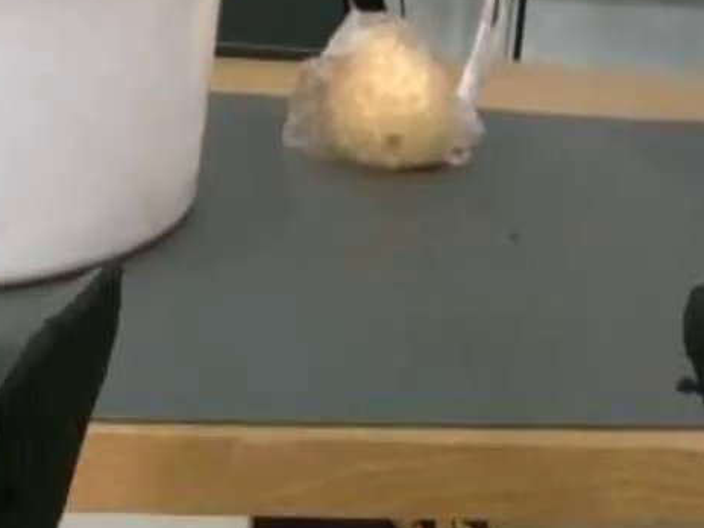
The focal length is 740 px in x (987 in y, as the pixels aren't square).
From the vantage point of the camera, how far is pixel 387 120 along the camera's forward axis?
42.3cm

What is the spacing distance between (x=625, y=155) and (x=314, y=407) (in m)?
0.351

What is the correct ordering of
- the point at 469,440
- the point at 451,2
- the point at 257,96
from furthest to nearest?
the point at 451,2 → the point at 257,96 → the point at 469,440

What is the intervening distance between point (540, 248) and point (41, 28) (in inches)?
8.95

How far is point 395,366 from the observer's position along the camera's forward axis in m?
0.250

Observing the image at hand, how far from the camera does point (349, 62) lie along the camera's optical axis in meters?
0.423

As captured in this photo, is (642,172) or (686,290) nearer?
(686,290)

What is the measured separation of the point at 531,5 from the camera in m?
3.068

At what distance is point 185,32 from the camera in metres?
0.262

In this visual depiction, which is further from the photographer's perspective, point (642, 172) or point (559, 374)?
point (642, 172)

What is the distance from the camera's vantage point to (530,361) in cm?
25.9

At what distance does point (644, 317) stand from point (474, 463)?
113mm

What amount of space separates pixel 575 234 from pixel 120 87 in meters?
0.227

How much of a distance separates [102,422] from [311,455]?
0.061 meters

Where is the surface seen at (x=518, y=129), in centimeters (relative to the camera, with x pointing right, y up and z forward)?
(12.1, 7.3, 53.9)

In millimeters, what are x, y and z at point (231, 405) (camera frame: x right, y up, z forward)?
(-37, -33, 223)

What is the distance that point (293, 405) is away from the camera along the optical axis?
22.6 centimetres

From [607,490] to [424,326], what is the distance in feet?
0.257

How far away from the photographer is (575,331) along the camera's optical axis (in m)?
0.282

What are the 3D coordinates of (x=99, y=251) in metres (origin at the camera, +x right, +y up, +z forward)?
(-0.092, 0.003, 0.267)

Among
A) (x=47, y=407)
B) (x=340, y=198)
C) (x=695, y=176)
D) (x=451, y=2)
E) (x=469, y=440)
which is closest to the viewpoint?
(x=47, y=407)

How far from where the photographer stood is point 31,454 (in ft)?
0.318

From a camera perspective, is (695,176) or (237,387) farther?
(695,176)
